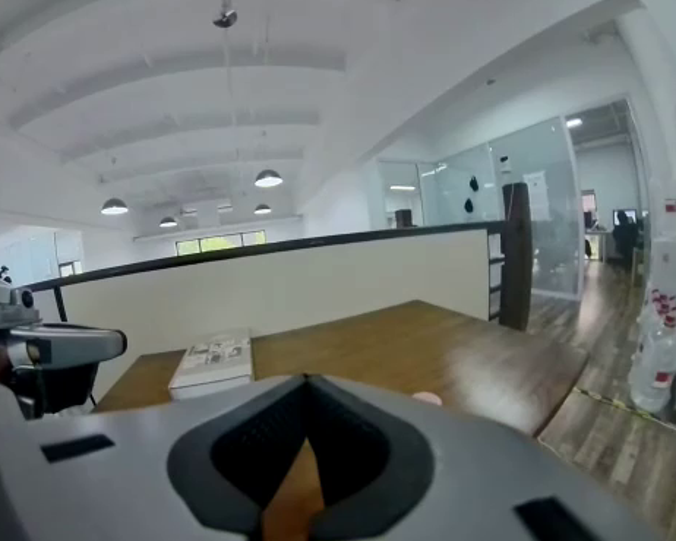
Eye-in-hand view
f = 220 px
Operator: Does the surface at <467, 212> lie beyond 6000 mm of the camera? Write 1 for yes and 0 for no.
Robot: 0
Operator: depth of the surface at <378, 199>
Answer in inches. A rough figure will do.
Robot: 142 in
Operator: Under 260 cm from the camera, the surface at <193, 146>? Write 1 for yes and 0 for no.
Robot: 0
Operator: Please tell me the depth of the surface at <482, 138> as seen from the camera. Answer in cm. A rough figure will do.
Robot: 291 cm
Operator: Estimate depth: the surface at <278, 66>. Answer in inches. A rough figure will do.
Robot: 93 in
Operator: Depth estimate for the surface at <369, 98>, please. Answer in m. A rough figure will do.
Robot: 2.50 m
